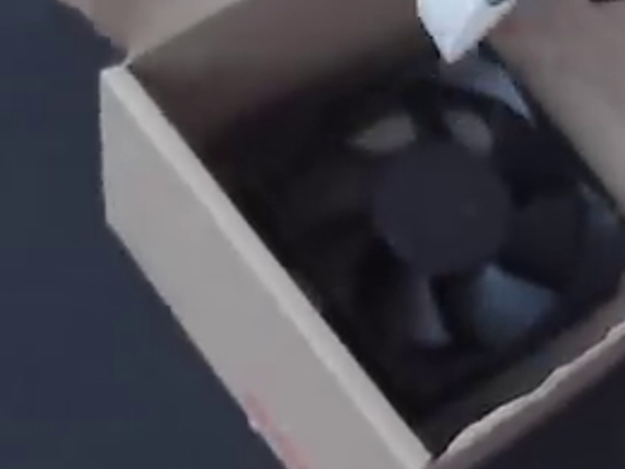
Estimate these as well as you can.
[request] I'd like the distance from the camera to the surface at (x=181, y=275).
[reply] Approx. 0.352 meters
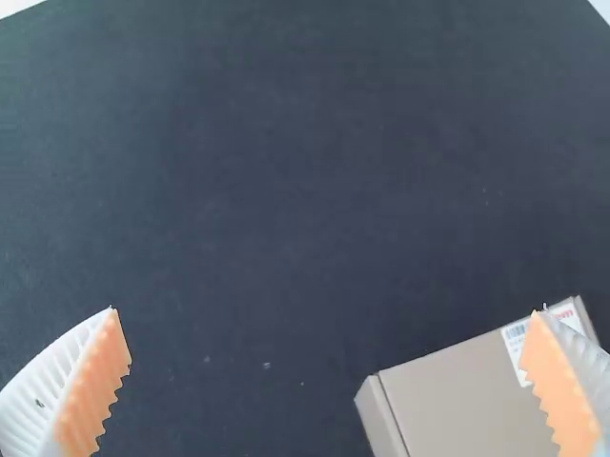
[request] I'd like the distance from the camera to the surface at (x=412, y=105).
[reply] Approx. 0.551 meters
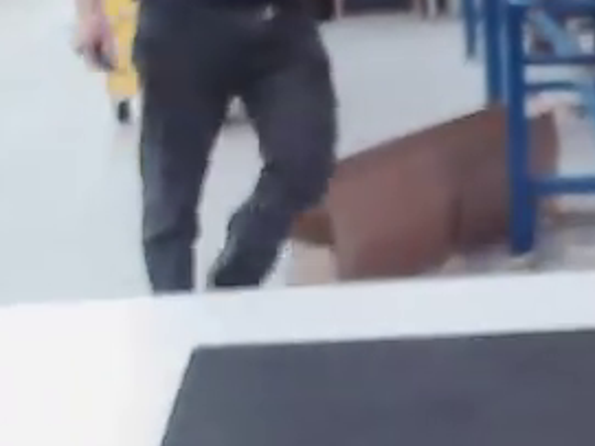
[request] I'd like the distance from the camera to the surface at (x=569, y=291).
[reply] Approx. 1.051 meters
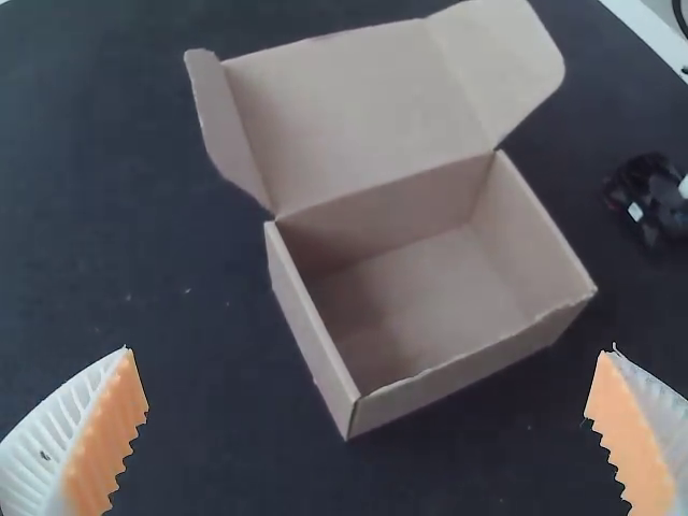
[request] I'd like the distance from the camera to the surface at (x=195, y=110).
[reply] Approx. 0.524 meters
